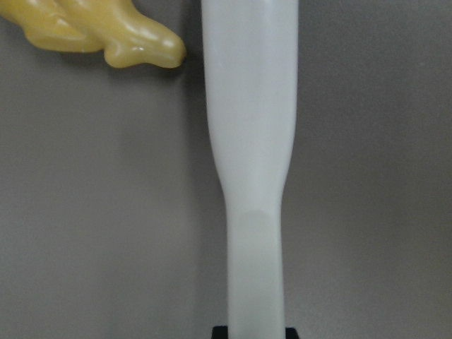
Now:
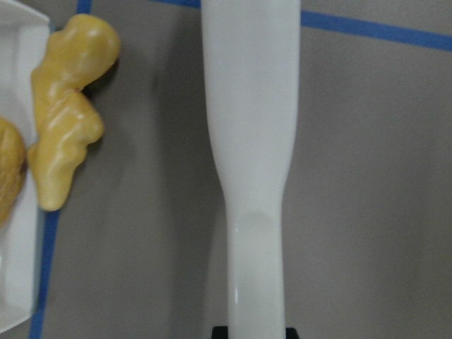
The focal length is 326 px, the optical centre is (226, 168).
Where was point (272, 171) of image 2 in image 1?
moved
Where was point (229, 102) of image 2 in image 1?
moved
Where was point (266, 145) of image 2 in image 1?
moved
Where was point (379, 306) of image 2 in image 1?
[314, 186]
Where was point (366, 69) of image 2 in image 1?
out of view
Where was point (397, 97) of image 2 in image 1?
out of view
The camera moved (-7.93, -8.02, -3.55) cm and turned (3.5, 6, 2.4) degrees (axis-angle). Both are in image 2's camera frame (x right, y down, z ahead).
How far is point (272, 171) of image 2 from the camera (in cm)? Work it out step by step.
In image 1: it moved, so can't triangulate
Depth ≈ 12.6 cm
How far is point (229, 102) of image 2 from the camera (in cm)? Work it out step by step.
In image 1: it moved, so can't triangulate
Depth ≈ 12.4 cm
